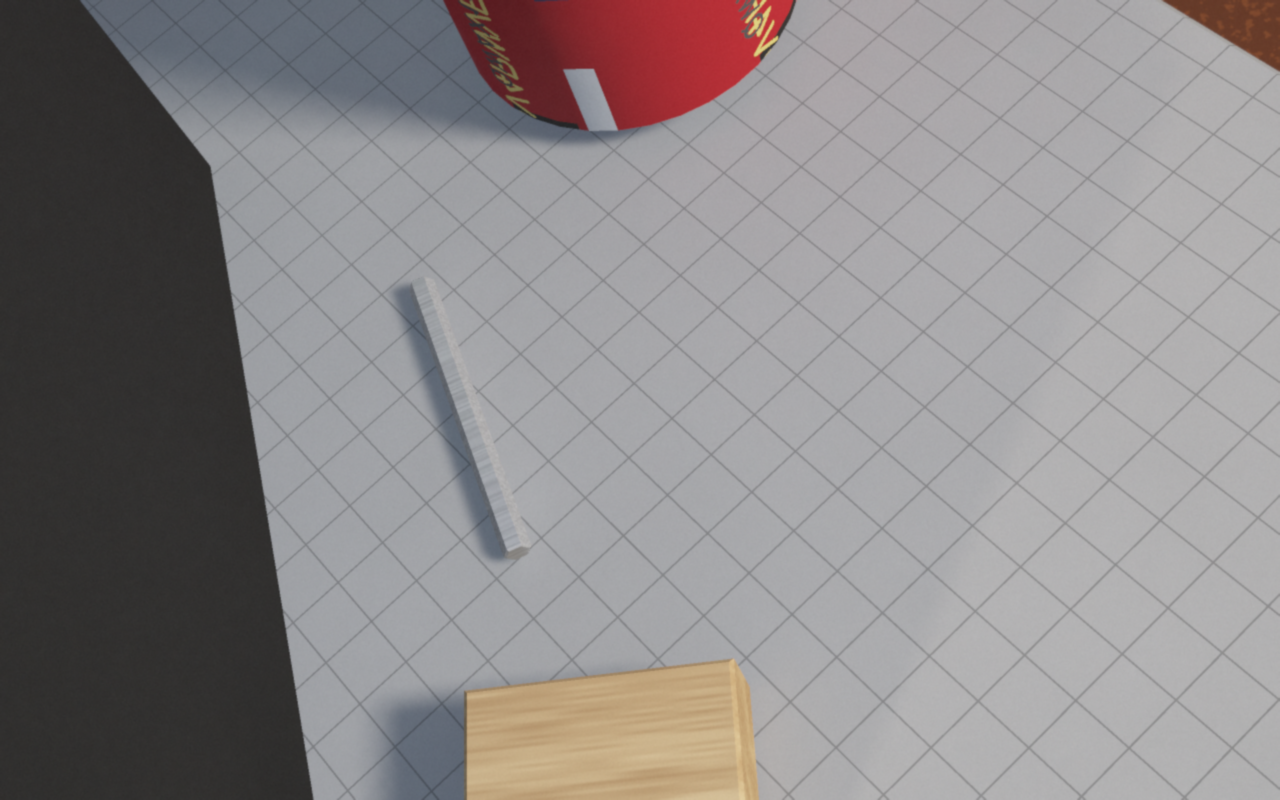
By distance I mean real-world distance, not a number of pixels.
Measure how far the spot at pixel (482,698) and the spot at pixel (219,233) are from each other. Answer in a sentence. Taking depth into account, the spot at pixel (482,698) and the spot at pixel (219,233) are 5in apart.
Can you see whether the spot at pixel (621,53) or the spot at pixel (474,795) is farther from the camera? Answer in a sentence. In this photo, of the spot at pixel (621,53) and the spot at pixel (474,795), the more distant one is the spot at pixel (621,53).
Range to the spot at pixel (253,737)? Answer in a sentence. From the viewpoint of this photo, the spot at pixel (253,737) is 10in away.
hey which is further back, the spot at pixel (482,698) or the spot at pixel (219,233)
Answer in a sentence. Measured from the camera, the farther of the spot at pixel (482,698) and the spot at pixel (219,233) is the spot at pixel (219,233).
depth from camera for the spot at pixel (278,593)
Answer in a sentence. The distance between the lens and the spot at pixel (278,593) is 12in.
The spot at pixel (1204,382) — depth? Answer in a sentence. In camera coordinates, the spot at pixel (1204,382) has a depth of 11in.
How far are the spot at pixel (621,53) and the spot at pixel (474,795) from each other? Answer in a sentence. The distance from the spot at pixel (621,53) to the spot at pixel (474,795) is 5in.
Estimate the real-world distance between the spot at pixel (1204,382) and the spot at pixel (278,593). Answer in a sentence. The spot at pixel (1204,382) and the spot at pixel (278,593) sit about 6in from each other.
